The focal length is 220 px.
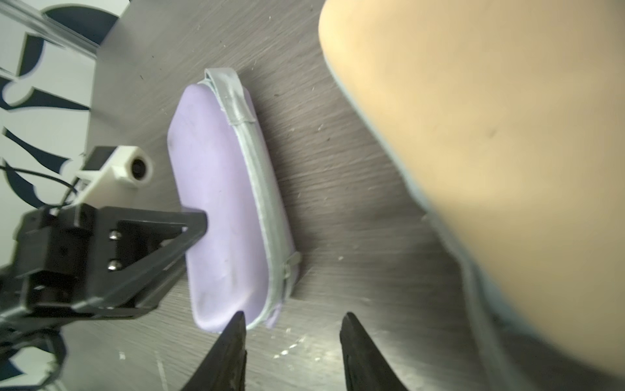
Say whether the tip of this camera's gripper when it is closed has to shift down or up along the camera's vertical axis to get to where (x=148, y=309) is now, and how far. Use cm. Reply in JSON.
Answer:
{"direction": "down", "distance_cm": 2.9}

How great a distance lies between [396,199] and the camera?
0.121m

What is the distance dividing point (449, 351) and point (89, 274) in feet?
0.676

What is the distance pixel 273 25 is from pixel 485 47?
0.573 feet

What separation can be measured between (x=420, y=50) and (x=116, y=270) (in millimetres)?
202

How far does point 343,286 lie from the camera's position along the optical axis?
133mm

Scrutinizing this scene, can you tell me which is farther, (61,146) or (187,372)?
(61,146)

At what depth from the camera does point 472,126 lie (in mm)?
76

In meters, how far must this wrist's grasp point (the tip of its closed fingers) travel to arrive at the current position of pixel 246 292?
0.047

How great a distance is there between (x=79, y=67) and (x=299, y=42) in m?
0.741

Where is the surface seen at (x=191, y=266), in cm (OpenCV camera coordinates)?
(-7.9, 4.6, 15.7)

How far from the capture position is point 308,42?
167mm

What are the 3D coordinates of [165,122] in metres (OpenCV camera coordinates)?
(-0.188, -0.096, 0.302)

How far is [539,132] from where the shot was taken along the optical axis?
66mm

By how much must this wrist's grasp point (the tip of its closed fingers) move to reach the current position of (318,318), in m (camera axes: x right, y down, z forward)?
(0.010, 0.022, 0.045)

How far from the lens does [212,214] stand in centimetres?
15.2

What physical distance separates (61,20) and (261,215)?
0.775 meters

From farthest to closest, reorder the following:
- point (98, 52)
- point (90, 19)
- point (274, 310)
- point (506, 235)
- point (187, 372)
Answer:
1. point (98, 52)
2. point (90, 19)
3. point (187, 372)
4. point (274, 310)
5. point (506, 235)

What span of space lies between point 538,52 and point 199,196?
0.597 feet

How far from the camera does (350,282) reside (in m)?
0.131

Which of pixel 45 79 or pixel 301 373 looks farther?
pixel 45 79

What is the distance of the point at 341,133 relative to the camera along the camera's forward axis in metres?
0.144

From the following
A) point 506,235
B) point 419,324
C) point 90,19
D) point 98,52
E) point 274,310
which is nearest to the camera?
point 506,235

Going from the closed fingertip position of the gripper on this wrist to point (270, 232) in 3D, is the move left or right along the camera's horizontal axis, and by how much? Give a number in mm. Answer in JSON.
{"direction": "left", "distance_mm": 19}

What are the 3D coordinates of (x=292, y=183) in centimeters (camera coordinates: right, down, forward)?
(-0.7, -1.0, 16.3)

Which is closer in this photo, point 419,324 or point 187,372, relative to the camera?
point 419,324

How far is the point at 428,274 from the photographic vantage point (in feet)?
0.356
